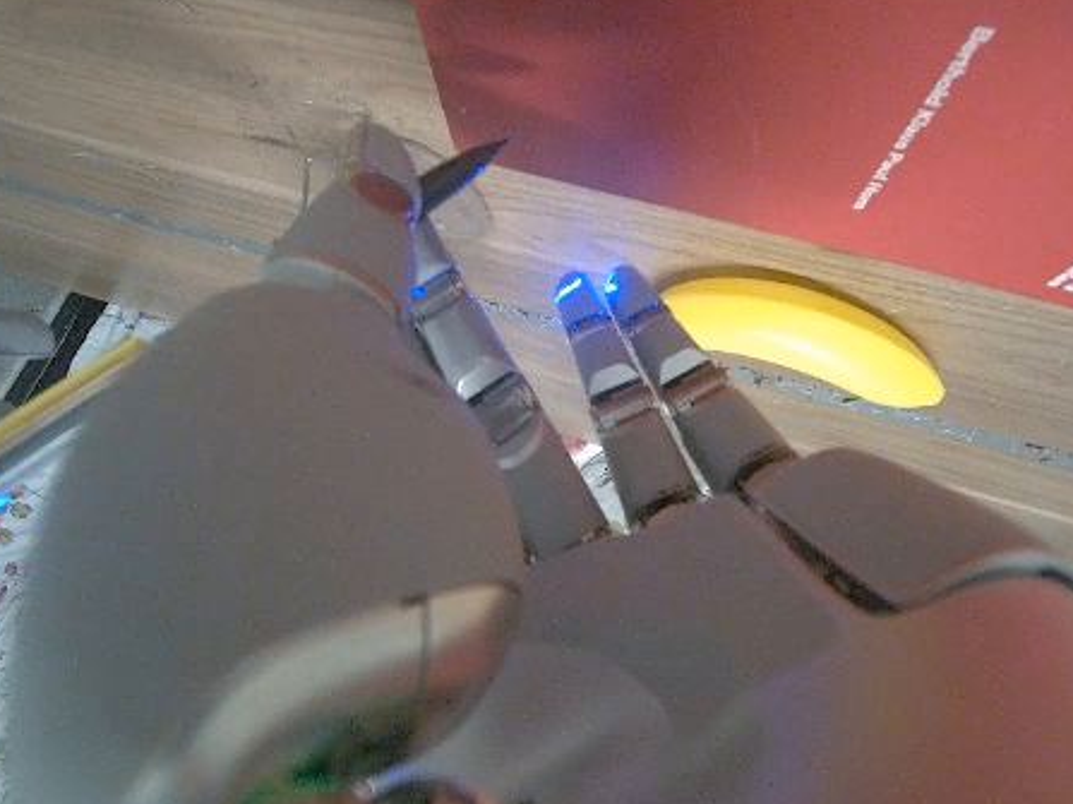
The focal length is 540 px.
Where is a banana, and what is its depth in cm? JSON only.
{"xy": [759, 318], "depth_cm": 25.4}
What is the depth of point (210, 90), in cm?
26.0
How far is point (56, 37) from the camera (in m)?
0.259
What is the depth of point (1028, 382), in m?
0.276
